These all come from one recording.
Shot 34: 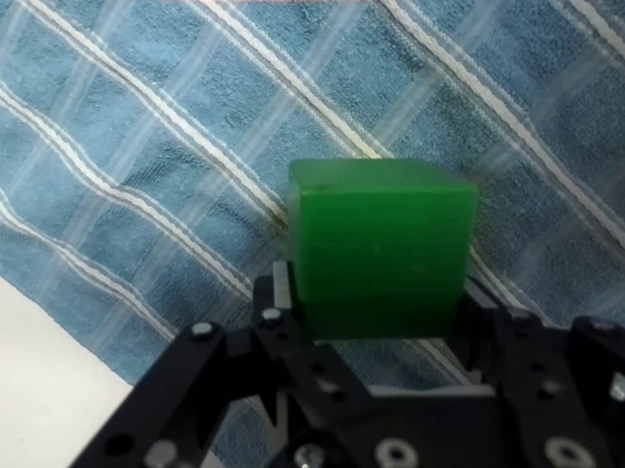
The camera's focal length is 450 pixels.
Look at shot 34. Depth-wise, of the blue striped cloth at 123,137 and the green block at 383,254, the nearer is the green block.
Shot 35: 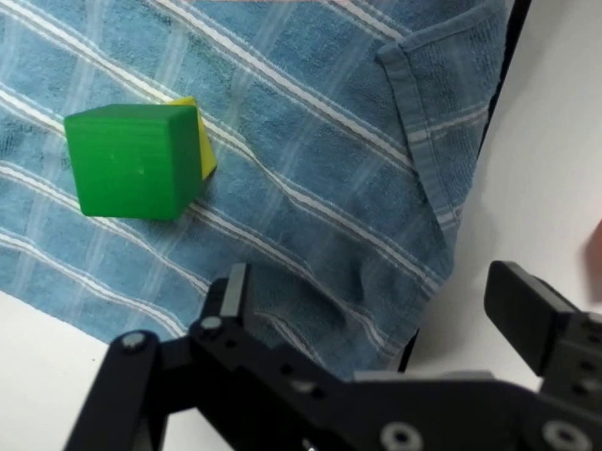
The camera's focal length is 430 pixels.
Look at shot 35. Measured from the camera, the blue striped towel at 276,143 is twenty-seven centimetres away.
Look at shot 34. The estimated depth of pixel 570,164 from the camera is twenty-two centimetres.
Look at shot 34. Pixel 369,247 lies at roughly thirteen centimetres from the camera.
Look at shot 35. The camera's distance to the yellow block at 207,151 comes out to twenty-eight centimetres.
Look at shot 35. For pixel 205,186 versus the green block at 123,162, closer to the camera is the green block at 123,162.
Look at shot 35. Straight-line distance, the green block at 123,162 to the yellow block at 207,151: nine centimetres.
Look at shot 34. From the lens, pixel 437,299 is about fourteen centimetres away.
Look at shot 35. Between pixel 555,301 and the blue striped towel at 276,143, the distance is nineteen centimetres.
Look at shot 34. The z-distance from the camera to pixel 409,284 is fourteen centimetres.
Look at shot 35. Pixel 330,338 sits thirty-three centimetres from the camera.
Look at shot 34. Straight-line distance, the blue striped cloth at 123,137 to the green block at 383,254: eighteen centimetres.
